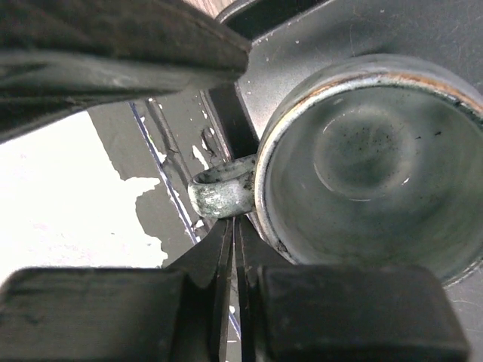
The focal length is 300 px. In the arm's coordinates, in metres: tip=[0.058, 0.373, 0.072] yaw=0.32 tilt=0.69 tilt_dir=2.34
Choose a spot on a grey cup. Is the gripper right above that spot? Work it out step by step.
Grey cup: pixel (362, 158)
Going straight down, the gripper lands at: (263, 189)
Error right in the image: about 0.061 m
Error up in the image: about 0.027 m
Image right, in the arm's axes = (cos(yaw), sin(yaw)) = (cos(0.32), sin(0.32)) = (0.949, 0.315)
Image up, in the arm's axes = (-sin(yaw), cos(yaw)) = (-0.315, 0.949)
Move = error right * image right + error up * image up = 0.061 * (0.949, 0.315) + 0.027 * (-0.315, 0.949) = (0.049, 0.045) m
Goal = tip + move = (0.058, 0.373) + (0.049, 0.045) = (0.107, 0.418) m
Distance to move = sqrt(0.049^2 + 0.045^2) = 0.067 m
Lined up (within 0.02 m)? 0.067 >= 0.02, so no
